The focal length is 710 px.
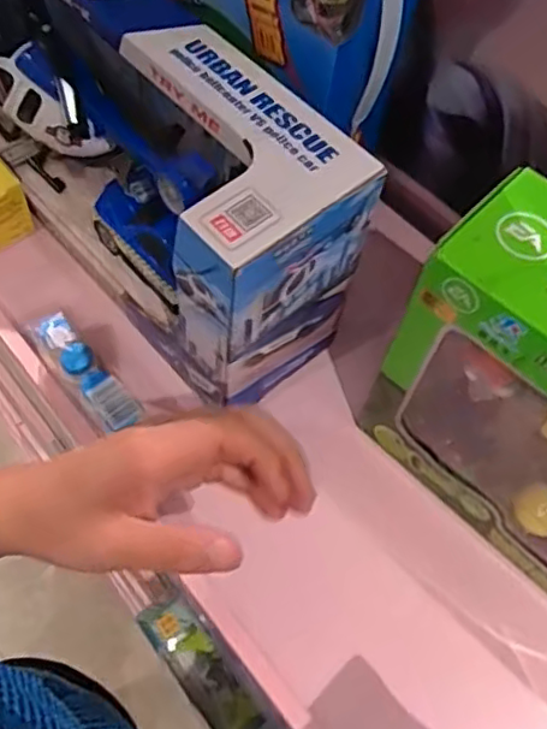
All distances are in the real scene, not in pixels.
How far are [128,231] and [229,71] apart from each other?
0.478 ft

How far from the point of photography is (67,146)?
1.673 ft

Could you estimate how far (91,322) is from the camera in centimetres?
53.9

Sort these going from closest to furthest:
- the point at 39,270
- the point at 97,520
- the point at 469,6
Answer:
the point at 97,520
the point at 469,6
the point at 39,270

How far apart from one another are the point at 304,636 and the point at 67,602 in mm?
1306

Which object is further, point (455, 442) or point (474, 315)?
point (455, 442)

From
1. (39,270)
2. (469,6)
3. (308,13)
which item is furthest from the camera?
(39,270)

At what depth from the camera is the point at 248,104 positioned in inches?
15.41

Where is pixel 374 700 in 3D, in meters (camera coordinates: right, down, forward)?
(0.058, 0.193, 0.446)

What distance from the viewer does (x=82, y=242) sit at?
0.542 metres

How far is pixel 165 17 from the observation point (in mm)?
419

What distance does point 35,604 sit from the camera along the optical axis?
1.618 m

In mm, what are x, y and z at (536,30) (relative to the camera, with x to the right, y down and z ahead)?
(153, -195, 396)

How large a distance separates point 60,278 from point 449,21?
0.341 metres

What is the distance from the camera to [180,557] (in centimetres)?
33.6

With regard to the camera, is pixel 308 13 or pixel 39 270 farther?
pixel 39 270

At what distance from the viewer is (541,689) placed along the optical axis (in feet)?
1.501

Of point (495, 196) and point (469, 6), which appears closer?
point (495, 196)

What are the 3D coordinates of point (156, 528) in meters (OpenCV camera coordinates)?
(-0.054, 0.073, 0.335)

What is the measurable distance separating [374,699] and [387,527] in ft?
0.329

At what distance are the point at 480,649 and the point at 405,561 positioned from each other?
64mm

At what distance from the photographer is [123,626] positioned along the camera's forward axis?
1.598 m

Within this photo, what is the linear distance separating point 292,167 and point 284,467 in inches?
6.16
